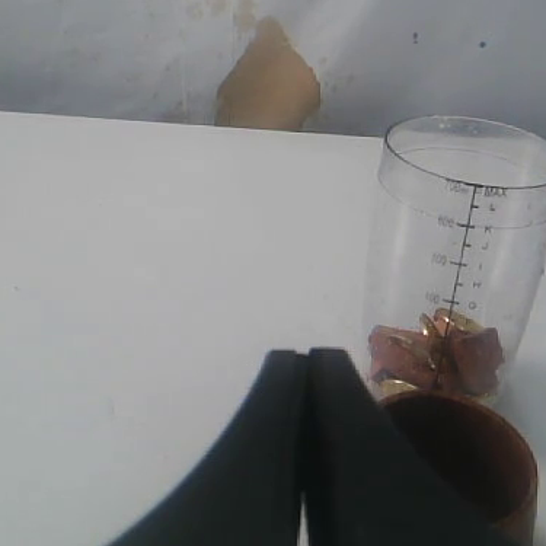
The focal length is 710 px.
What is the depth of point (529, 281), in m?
0.334
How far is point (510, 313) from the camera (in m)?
0.339
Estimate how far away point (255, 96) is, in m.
0.765
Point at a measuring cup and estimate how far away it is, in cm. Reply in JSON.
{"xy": [469, 194], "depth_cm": 29.8}
